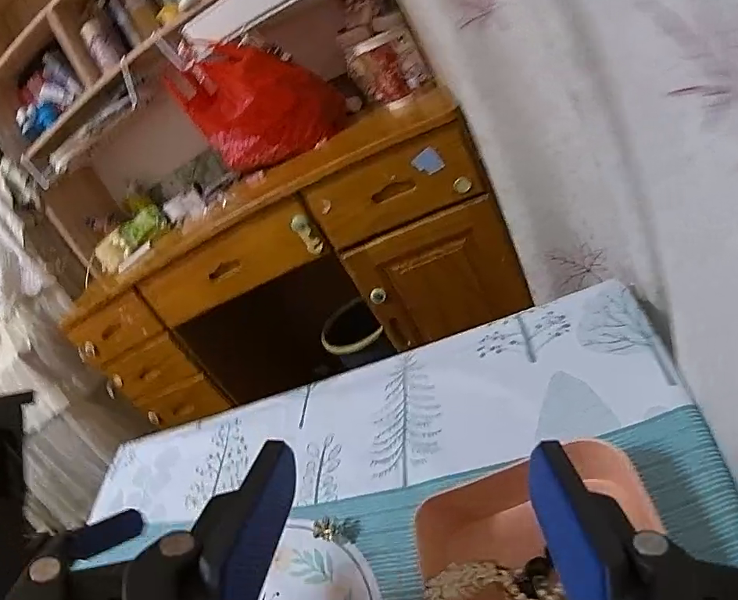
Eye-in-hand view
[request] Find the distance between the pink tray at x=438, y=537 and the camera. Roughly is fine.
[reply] About 269 mm.
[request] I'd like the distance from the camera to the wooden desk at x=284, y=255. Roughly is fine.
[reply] About 1018 mm.
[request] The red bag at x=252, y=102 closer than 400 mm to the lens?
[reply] No.
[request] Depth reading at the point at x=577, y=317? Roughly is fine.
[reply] About 386 mm.
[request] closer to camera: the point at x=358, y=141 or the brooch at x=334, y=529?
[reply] The brooch at x=334, y=529.
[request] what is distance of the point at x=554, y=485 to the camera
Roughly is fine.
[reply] About 95 mm.
